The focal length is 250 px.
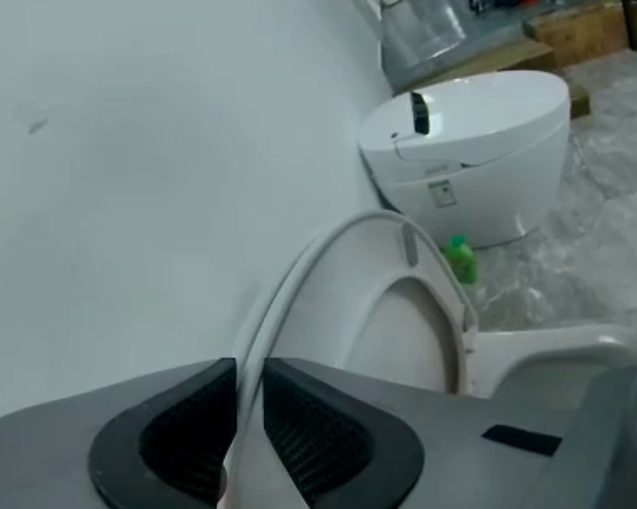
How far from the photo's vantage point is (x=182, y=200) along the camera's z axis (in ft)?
0.981

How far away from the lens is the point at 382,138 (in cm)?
75.5

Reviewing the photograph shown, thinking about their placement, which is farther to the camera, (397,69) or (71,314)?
(397,69)

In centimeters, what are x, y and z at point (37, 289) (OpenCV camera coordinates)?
(-26.1, 4.2, 14.6)

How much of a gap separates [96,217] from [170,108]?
204mm

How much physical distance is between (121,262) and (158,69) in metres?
0.308

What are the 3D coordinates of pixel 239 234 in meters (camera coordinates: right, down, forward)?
(-0.121, -0.031, 0.379)

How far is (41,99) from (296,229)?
463mm

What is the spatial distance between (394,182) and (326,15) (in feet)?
3.227

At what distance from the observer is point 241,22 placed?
0.457 meters

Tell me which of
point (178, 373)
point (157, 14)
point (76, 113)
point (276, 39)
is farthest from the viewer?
point (276, 39)

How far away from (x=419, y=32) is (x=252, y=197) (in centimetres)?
229.2

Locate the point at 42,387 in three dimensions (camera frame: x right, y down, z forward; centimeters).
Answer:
(-25.1, 14.1, 13.6)

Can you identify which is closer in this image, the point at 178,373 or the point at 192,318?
the point at 178,373

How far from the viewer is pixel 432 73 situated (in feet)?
4.793

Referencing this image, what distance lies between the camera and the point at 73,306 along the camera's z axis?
0.175m

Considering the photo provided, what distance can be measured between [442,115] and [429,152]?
5.77 inches

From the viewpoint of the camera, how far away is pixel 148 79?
26.3 centimetres

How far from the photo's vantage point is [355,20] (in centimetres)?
145.6

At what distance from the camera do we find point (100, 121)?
20.6 centimetres

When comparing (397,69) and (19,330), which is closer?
(19,330)

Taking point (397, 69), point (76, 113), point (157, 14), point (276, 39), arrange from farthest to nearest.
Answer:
point (397, 69) → point (276, 39) → point (157, 14) → point (76, 113)

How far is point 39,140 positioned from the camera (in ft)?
0.480
